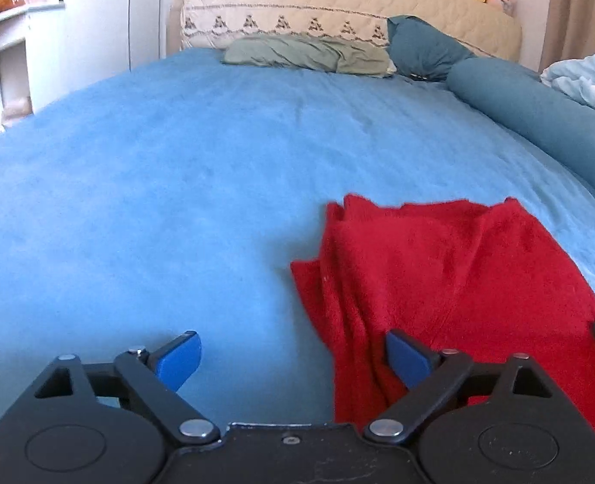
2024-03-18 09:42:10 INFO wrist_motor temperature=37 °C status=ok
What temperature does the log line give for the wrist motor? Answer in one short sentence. The log gives the wrist motor temperature as 37 °C.
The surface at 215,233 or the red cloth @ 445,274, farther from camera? the surface at 215,233
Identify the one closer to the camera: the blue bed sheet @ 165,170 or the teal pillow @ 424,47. the blue bed sheet
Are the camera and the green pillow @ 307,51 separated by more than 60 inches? no
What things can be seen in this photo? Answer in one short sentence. There is a bed with a blue sheet, a red cloth, pillows, a teal bolster, a cream headboard and a black gripper with blue pads.
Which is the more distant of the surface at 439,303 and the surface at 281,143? the surface at 281,143
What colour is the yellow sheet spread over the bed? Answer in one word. Blue
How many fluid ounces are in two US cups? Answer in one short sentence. Two US cups hold 16 US fluid ounces.
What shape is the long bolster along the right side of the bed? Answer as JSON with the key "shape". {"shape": "cylinder"}
